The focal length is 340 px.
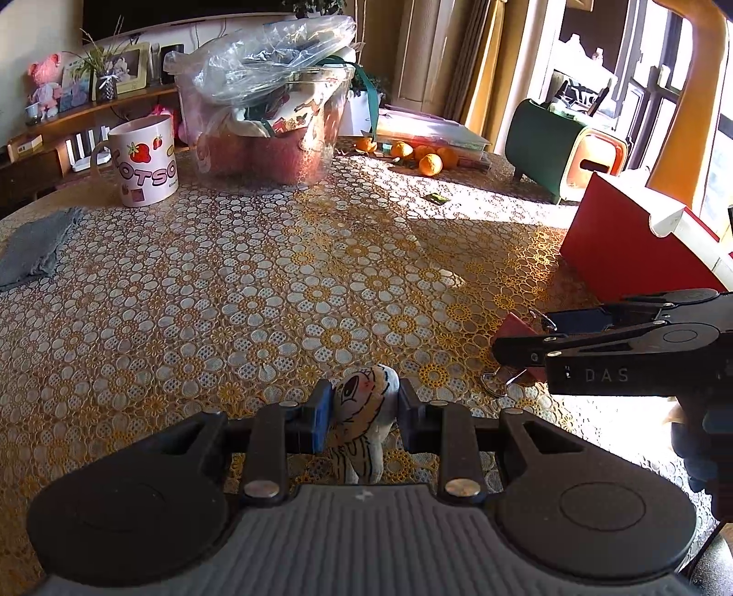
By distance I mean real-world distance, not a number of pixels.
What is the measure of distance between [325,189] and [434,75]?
1.431 metres

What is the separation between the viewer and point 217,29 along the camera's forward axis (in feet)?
3.965

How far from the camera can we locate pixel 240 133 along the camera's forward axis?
319 mm

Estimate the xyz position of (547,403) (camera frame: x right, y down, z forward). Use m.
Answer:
(0.123, 0.065, 0.198)

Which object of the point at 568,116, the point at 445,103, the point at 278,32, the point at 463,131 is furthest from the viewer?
the point at 445,103

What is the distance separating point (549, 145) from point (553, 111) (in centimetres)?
5.7

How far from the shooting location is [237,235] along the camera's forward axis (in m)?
0.297

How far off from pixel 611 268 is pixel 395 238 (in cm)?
22.3

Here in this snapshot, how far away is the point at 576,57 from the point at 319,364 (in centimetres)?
205.8

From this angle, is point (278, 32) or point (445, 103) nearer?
point (278, 32)

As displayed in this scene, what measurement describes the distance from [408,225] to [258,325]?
193mm

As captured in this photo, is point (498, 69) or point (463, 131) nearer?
point (463, 131)

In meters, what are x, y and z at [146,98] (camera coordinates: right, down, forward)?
(-1.038, -0.992, 1.178)

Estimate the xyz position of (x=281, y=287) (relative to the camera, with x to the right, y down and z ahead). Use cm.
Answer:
(-6.0, -1.4, 25.1)

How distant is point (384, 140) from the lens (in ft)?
1.605

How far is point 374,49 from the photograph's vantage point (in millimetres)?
1396

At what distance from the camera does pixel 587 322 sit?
191 mm

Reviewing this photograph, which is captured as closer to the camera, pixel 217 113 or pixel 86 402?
pixel 86 402

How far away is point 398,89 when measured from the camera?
1.495 metres

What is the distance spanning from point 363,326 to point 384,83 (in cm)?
173.1

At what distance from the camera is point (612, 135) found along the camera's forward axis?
1.288 ft

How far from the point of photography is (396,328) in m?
0.235

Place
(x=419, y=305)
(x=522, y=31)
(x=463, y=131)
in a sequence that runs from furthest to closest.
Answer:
(x=522, y=31) > (x=463, y=131) > (x=419, y=305)
